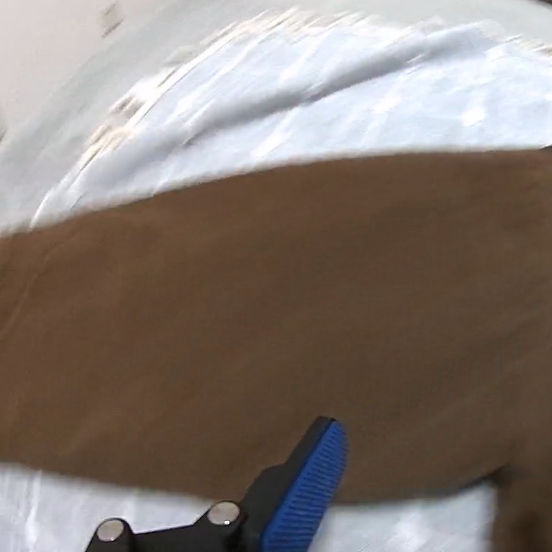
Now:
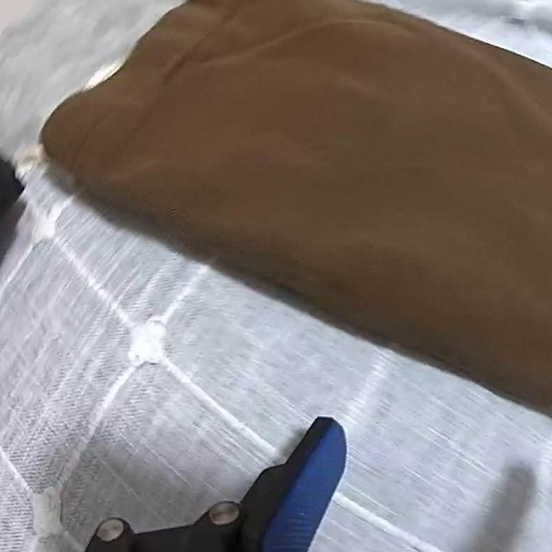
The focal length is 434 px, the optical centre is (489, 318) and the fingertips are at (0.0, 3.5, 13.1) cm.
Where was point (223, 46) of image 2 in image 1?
out of view
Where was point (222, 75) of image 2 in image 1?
[3, 347]
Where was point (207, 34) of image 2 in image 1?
out of view
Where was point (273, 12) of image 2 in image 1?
[17, 271]
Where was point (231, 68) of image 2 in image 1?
[9, 334]
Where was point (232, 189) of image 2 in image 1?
[29, 426]
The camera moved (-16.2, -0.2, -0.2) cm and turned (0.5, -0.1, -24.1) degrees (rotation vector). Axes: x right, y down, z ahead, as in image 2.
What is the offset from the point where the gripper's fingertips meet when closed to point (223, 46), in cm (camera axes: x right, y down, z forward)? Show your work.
In image 1: out of view, so can't triangulate
Estimated depth ≈ 14.4 cm
Right of the camera ≈ -12.5 cm
Down from the camera ≈ -12.8 cm
From the fingertips = (right, down, depth) − fingertips = (-12.5, -12.8, 14.4) − (0.0, 3.5, 13.1) = (-12.5, -16.3, 1.3) cm
Would closing now pinch that exact spot? no
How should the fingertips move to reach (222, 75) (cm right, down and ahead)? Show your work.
In image 1: (3, 347)
Lens distortion: too large to triangulate
Estimated depth ≈ 14.0 cm
Right of the camera ≈ -11.6 cm
Down from the camera ≈ -10.6 cm
From the fingertips = (right, down, depth) − fingertips = (-11.6, -10.6, 14.0) − (0.0, 3.5, 13.1) = (-11.6, -14.1, 0.9) cm
Would closing now pinch that exact spot? no
